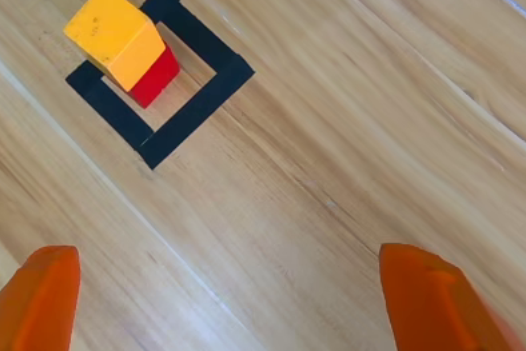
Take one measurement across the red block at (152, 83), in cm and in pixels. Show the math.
True span ≈ 4.1 cm
Endpoints: (138, 102), (174, 56)
Span in pixels = √((174 − 138)² + (102 − 56)²) = 58 px
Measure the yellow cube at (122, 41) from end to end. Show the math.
True span ≈ 5.3 cm
Endpoints: (83, 6), (149, 65)
Span in pixels = √((149 − 83)² + (65 − 6)²) = 89 px
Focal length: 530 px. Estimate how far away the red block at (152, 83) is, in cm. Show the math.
Distance from the camera = focal length × true span / span in pixels = 530 × 4.1 / 58 = 37.5 cm
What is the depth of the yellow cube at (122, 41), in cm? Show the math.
Distance from the camera = focal length × true span / span in pixels = 530 × 5.3 / 89 = 31.6 cm
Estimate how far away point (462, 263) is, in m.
0.339
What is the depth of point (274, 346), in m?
0.352
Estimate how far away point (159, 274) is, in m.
0.370
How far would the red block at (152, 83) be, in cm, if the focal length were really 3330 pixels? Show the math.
Distance from the camera = focal length × true span / span in pixels = 3330 × 4.1 / 58 = 235.4 cm
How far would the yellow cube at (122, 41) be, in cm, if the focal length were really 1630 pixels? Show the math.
Distance from the camera = focal length × true span / span in pixels = 1630 × 5.3 / 89 = 97.1 cm
